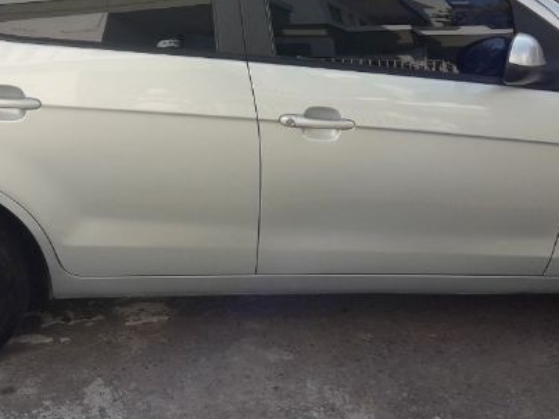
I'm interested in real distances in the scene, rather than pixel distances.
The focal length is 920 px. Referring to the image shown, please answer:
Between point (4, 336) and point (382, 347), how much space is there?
145 cm

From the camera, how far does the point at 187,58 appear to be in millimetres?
3149

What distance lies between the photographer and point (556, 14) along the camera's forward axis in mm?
3341

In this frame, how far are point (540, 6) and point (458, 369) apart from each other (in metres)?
1.40

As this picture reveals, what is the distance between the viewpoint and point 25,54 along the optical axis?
3.09 metres

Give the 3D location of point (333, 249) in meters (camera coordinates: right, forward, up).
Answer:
(0.20, 3.40, -0.14)

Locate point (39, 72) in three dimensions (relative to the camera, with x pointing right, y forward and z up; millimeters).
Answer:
(-811, 3085, 461)

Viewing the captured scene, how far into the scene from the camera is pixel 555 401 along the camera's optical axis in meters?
3.38

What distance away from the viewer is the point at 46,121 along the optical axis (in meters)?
3.11

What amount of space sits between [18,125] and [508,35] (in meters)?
1.77

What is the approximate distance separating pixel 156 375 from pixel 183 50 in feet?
3.95

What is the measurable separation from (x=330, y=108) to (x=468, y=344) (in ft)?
3.94

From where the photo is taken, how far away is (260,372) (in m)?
3.48

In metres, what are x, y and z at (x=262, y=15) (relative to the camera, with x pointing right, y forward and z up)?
(-0.06, 3.20, 0.68)

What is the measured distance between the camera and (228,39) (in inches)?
125

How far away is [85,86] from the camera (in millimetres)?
3100

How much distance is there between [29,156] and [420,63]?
1.41 metres

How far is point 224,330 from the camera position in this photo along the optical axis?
12.3ft
